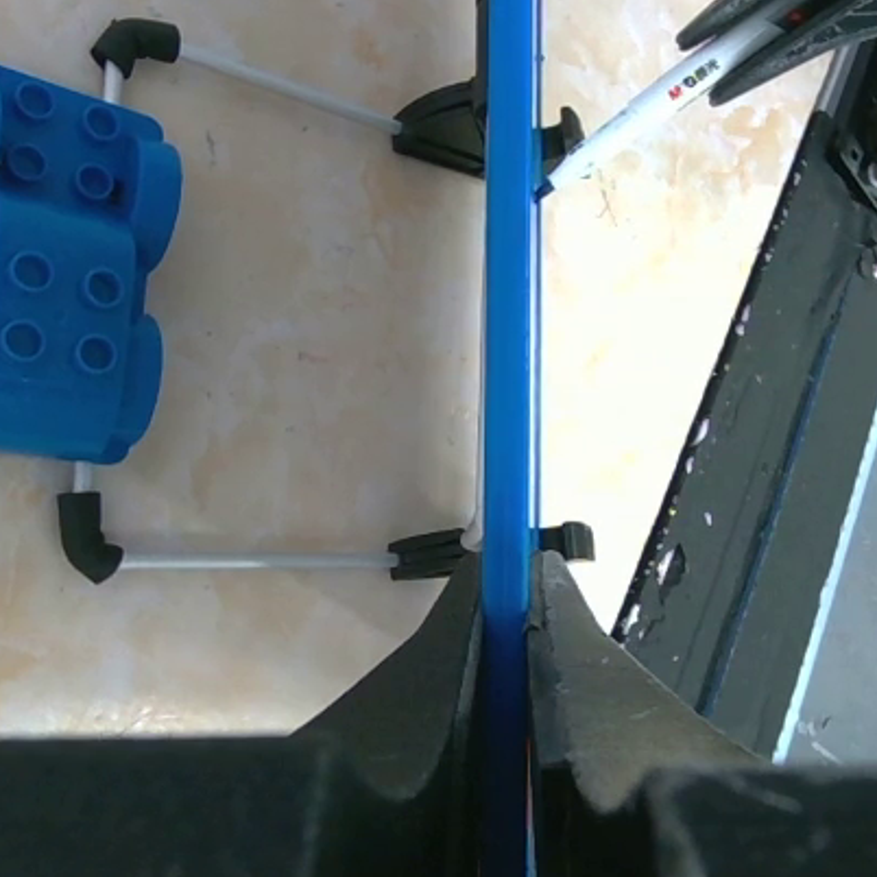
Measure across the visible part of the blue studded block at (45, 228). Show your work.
Real size ≈ 9.3 cm
Edges: (19, 451), (63, 87)
Apparent size = sqrt((63 - 19)^2 + (451 - 87)^2) = 367 px
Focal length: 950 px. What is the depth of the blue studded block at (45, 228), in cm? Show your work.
Depth = focal length * real size / apparent size = 950 * 9.3 / 367 = 24.1 cm
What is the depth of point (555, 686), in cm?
9.2
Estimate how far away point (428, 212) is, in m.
0.34
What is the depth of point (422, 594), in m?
0.33
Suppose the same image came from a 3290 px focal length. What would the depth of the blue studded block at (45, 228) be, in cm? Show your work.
Depth = focal length * real size / apparent size = 3290 * 9.3 / 367 = 83.4 cm
